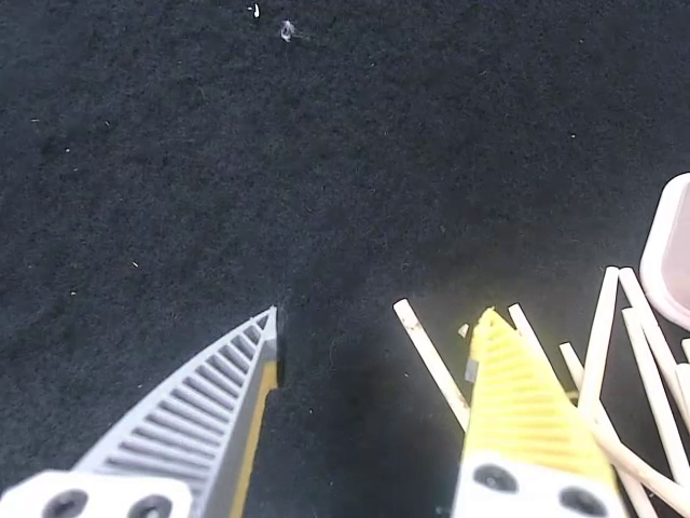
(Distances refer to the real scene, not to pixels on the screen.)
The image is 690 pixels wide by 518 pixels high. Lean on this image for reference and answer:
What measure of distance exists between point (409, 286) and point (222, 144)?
0.306ft

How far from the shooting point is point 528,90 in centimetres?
22.5

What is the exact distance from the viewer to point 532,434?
0.094 metres

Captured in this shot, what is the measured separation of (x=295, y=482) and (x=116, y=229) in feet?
0.356

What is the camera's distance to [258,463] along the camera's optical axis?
15.7cm

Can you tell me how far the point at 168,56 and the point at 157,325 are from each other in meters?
0.116

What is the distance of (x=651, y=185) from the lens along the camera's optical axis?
0.698ft

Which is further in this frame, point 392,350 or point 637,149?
point 637,149

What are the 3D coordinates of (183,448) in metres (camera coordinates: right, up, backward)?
(-0.026, -0.034, -0.085)

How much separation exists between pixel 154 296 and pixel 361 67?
0.132m

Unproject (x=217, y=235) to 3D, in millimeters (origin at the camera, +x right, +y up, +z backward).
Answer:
(-43, 6, -183)

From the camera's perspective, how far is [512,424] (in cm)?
9.7

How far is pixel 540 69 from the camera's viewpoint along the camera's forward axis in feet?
0.756

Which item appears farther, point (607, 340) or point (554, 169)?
point (554, 169)

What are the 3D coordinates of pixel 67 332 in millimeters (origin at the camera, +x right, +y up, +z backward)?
(-89, -27, -166)

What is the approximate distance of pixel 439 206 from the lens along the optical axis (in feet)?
0.648

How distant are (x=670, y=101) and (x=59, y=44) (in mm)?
276

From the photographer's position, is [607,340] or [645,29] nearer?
[607,340]

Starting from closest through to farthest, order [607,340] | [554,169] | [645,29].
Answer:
[607,340]
[554,169]
[645,29]

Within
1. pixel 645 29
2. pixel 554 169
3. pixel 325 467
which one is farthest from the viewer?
pixel 645 29

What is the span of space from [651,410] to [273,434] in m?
0.135

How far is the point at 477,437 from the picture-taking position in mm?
96

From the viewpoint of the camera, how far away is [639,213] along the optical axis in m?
0.207
